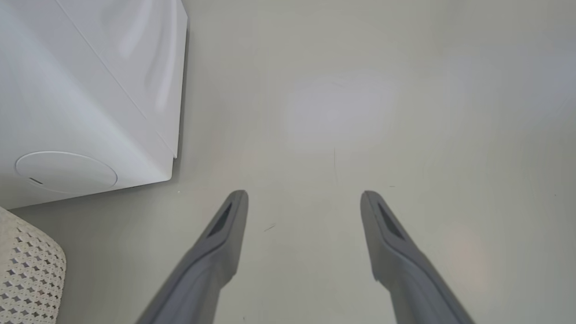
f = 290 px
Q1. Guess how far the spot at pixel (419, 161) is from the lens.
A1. Looks like 0.408m.

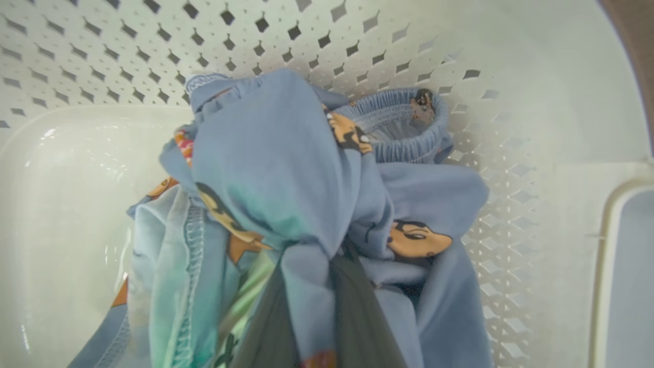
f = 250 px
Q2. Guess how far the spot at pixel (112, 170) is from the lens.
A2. Looks like 0.158m.

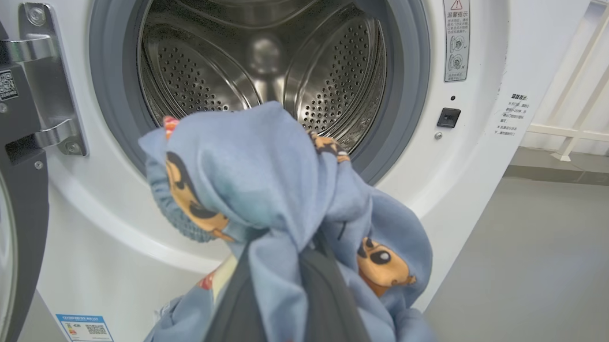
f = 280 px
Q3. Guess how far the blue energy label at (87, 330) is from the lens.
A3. Looks like 0.397m.

